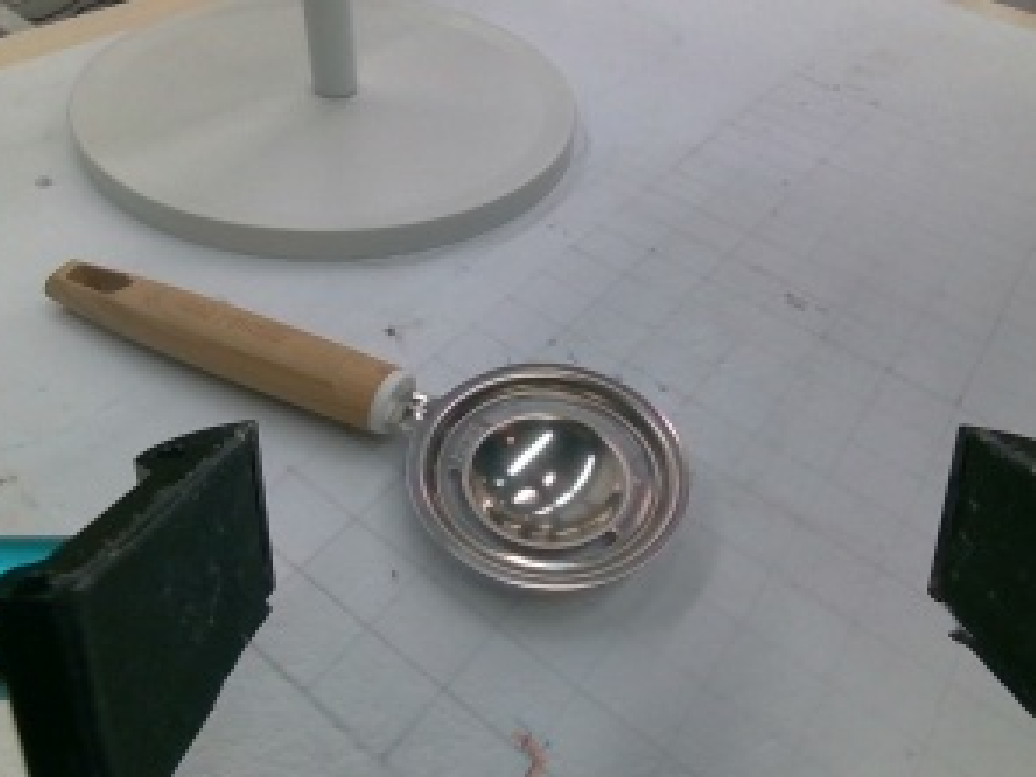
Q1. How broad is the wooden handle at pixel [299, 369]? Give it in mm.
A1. Just about 19 mm.

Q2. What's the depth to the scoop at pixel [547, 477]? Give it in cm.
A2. About 20.0 cm.

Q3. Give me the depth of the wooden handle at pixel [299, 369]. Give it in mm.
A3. Somewhere near 208 mm.

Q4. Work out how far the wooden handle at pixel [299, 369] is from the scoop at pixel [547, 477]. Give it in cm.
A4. Roughly 7.4 cm in a straight line.

